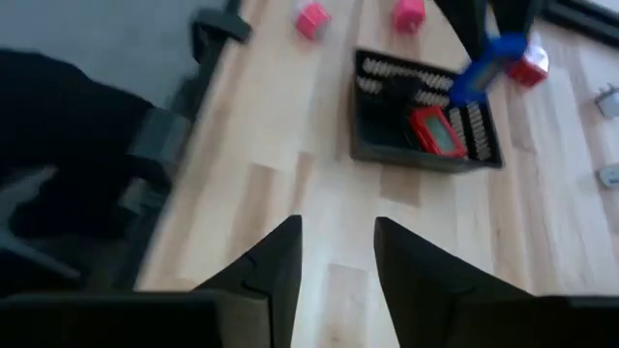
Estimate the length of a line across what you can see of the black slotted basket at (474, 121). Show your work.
Real size ≈ 10.9 cm
Edges: (420, 167), (435, 66)
Size in pixels = √((435 − 420)² + (167 − 66)²) = 102 px
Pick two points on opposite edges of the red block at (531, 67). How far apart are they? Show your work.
Real size ≈ 5.8 cm
Edges: (518, 82), (546, 52)
Size in pixels = √((546 − 518)² + (82 − 52)²) = 41 px
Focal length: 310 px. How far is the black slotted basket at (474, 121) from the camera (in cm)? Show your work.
Distance from the camera = focal length × real size ÷ size in pixels = 310 × 10.9 ÷ 102 = 33.1 cm
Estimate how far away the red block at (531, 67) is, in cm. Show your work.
Distance from the camera = focal length × real size ÷ size in pixels = 310 × 5.8 ÷ 41 = 43.9 cm
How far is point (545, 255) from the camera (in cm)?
34.1
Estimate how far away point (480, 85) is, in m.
0.27
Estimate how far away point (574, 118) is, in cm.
45.4
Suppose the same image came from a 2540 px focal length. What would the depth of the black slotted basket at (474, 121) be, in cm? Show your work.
Distance from the camera = focal length × real size ÷ size in pixels = 2540 × 10.9 ÷ 102 = 271.4 cm
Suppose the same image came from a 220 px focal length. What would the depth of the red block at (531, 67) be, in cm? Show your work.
Distance from the camera = focal length × real size ÷ size in pixels = 220 × 5.8 ÷ 41 = 31.1 cm
